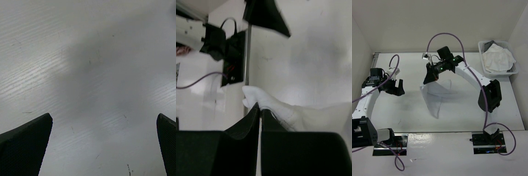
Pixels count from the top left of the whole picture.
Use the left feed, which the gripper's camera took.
Guess how far the spot at <96, 109> is from the lens. -> 27.4 cm
I need to know: is the spot at <115, 17> over 50 cm from the camera? -> no
Quick one: depth of the spot at <26, 22>? -> 25.1 cm
What's the camera's distance to the spot at <143, 135>? -> 28.7 cm
What distance separates the spot at <74, 108> from the camera? -> 27.1 cm
The spot at <80, 120> is how far from the camera? -> 27.5 cm
